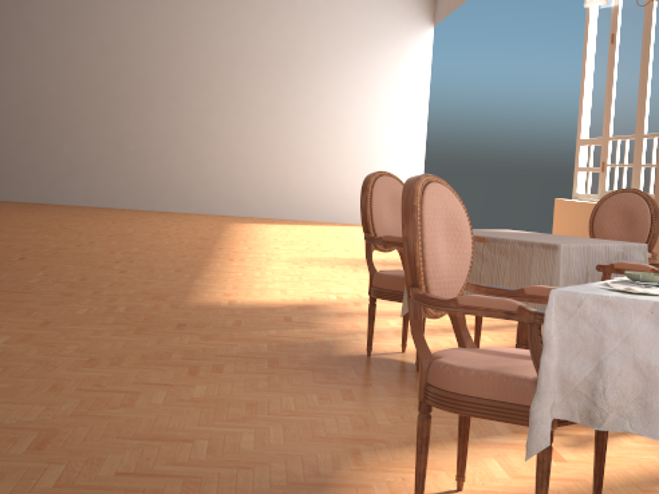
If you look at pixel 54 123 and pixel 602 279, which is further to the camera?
pixel 54 123

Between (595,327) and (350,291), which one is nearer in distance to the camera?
(595,327)

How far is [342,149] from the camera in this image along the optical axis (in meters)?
20.2

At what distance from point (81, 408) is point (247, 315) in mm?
2960

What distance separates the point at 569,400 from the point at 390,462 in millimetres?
1144

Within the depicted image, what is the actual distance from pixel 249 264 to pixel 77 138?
9.92 metres

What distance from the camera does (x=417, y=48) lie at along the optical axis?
20116 millimetres

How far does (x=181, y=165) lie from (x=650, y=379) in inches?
697

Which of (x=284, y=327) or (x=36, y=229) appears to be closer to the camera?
(x=284, y=327)

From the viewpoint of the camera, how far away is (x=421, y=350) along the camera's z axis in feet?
10.7

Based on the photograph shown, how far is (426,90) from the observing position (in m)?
20.2

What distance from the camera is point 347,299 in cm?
851

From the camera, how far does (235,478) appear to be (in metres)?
3.52

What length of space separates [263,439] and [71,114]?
654 inches

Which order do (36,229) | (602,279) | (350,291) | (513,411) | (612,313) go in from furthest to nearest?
1. (36,229)
2. (350,291)
3. (602,279)
4. (513,411)
5. (612,313)

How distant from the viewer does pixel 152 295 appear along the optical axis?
795cm

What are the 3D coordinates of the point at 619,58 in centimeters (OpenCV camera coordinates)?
(221, -144, 896)

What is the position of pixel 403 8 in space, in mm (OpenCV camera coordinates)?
(1266, -4060, 20054)

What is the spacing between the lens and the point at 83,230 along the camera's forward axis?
13.8m

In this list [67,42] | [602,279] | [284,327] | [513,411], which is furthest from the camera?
[67,42]

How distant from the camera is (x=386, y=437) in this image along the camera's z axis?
420 centimetres

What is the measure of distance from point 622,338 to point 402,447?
1.47 meters

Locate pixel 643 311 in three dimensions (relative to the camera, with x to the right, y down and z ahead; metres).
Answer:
(0.72, 0.15, 2.71)
